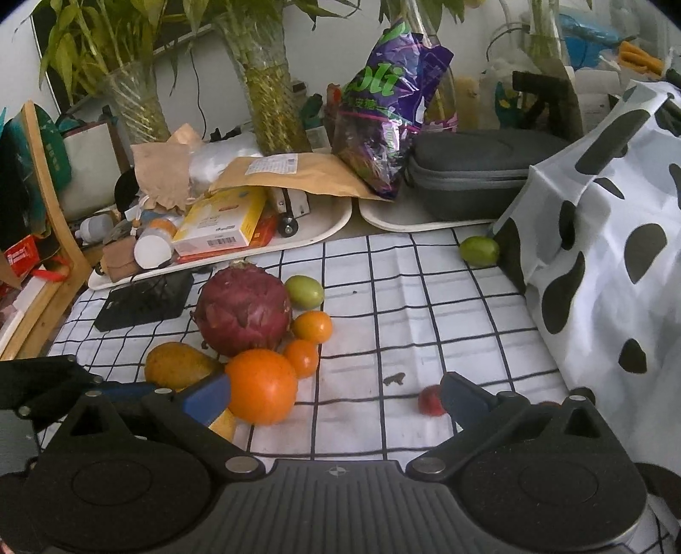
Question: Which one is closer to the lens, the black phone seen at (x=145, y=301) or the green fruit seen at (x=304, y=292), in this image? Answer in a sentence.
Answer: Looking at the black phone seen at (x=145, y=301) and the green fruit seen at (x=304, y=292), the camera sits closer to the green fruit.

Question: Please report the distance between the lens and the cherry tomato seen at (x=430, y=401). Answer in a sentence.
Answer: Measured from the camera, the cherry tomato seen at (x=430, y=401) is 190 mm away.

Question: Which of these two is further from the camera: the cow-print bag seen at (x=596, y=239), the spot at (x=81, y=264)? Answer in a sentence.
Answer: Of the cow-print bag seen at (x=596, y=239) and the spot at (x=81, y=264), the one sitting further away is the spot at (x=81, y=264).

Question: Figure out whether the orange seen at (x=262, y=386) or the spot at (x=433, y=259) is nearer the camera. Answer in a sentence.
Answer: From the camera's viewpoint, the closer of the spot at (x=433, y=259) and the orange seen at (x=262, y=386) is the orange seen at (x=262, y=386).

Question: Give the depth of the spot at (x=149, y=289) relative to the camera. Answer in a sentence.
Answer: The distance from the camera to the spot at (x=149, y=289) is 351 mm.

